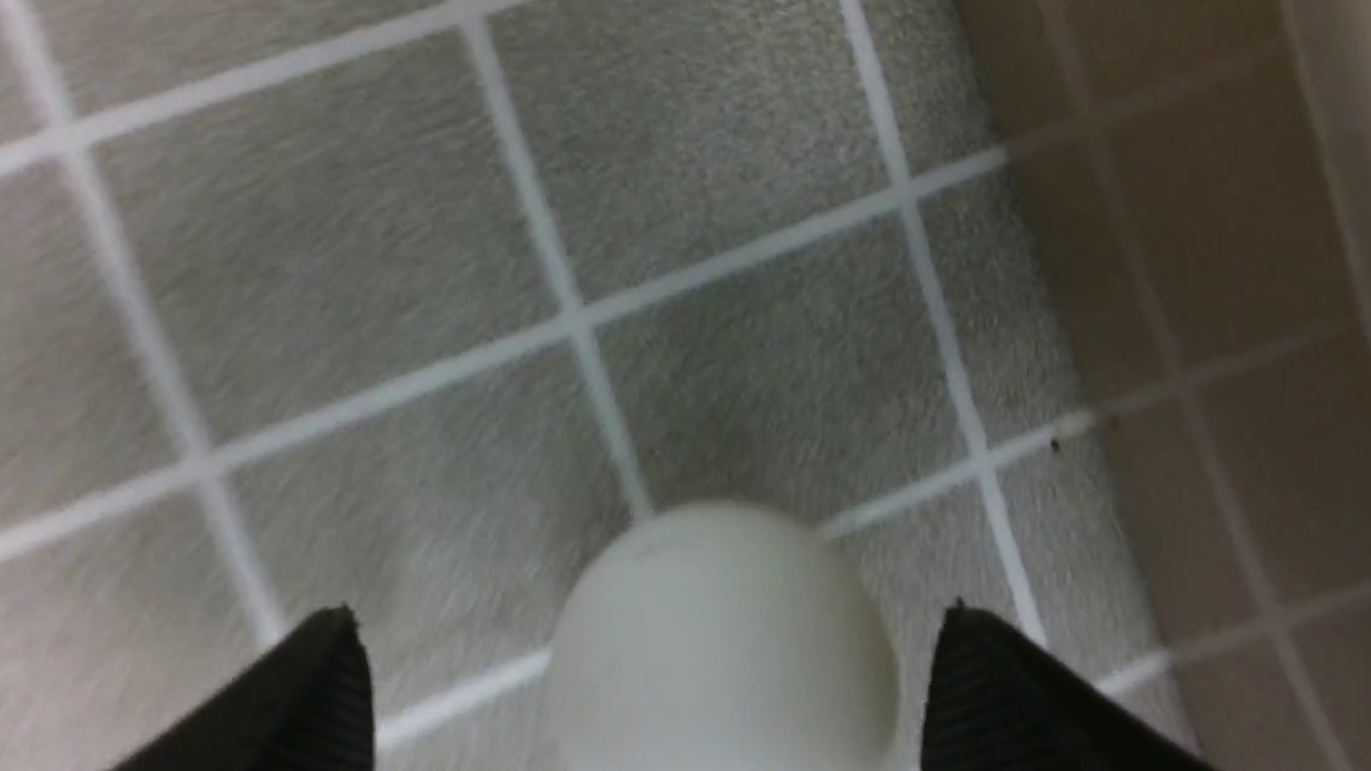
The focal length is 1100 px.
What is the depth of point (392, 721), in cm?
13.8
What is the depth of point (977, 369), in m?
0.153
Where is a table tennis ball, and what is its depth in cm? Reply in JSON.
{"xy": [722, 676], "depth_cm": 11.1}
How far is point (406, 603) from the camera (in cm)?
13.7
